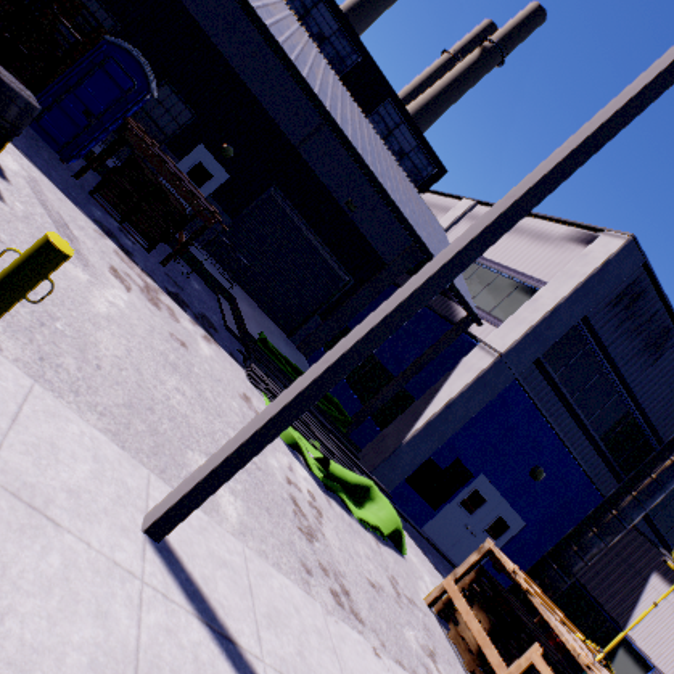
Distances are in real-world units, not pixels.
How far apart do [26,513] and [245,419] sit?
601 cm

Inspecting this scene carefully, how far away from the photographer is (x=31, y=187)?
8.11 meters

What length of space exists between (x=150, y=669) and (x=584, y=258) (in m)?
15.1

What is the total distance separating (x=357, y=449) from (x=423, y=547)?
10.3 feet

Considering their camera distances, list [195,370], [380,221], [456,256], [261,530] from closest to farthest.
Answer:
[456,256], [261,530], [195,370], [380,221]

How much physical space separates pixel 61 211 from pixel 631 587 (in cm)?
1865

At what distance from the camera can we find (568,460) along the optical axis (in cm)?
1720

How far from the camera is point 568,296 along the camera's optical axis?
14577mm

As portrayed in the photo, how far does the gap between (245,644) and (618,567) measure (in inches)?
666

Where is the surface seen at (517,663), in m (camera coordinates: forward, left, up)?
(8.90, -2.80, -5.02)

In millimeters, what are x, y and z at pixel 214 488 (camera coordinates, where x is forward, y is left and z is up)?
(4185, 964, -1154)

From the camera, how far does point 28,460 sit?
3.56 meters

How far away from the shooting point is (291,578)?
248 inches

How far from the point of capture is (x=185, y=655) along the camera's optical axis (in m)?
3.65

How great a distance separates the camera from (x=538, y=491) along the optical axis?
17.3 m

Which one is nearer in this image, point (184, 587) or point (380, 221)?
point (184, 587)

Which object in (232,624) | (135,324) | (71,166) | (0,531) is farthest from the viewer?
(71,166)

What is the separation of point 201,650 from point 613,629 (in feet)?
55.6

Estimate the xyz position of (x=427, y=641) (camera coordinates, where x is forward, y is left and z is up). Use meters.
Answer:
(9.15, -1.45, -4.86)

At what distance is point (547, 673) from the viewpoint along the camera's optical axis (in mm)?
8544

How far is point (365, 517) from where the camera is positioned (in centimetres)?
1113

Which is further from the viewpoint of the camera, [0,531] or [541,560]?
[541,560]

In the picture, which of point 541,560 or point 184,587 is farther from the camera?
point 541,560
